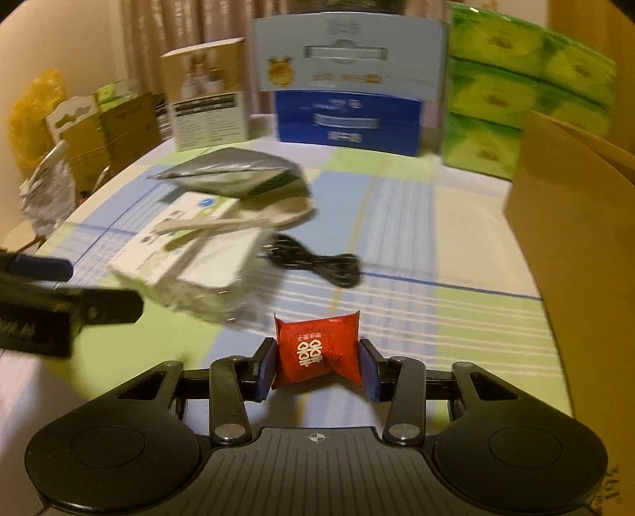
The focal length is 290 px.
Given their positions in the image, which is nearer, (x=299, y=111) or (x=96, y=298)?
(x=96, y=298)

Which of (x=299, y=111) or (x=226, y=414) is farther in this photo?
(x=299, y=111)

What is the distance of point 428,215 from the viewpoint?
290 millimetres

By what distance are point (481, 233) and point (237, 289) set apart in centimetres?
23.9

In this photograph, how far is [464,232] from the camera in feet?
0.88

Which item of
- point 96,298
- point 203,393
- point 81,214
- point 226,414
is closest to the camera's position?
point 226,414

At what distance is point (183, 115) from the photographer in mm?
412

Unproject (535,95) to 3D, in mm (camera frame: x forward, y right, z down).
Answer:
(259, 293, -239)

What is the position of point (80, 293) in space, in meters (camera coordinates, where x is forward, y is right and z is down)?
(0.101, -0.104, 0.008)

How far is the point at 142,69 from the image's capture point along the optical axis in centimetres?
125.3

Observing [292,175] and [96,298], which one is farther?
[292,175]

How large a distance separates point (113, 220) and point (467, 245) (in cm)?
40.5

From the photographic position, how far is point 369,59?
12.73 inches

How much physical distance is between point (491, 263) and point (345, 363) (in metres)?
0.18

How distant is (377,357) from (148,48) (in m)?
2.00

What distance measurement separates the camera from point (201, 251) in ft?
0.71

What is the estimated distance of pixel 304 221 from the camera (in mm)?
286

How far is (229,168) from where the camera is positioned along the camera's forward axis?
0.904ft

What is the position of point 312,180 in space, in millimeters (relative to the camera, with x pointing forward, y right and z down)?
(348, -5, -114)

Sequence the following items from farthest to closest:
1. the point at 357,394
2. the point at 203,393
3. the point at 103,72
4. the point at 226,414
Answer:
the point at 103,72, the point at 357,394, the point at 203,393, the point at 226,414

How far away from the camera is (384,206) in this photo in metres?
0.30

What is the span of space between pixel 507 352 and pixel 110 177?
4.039 ft

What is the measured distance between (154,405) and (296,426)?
103 millimetres
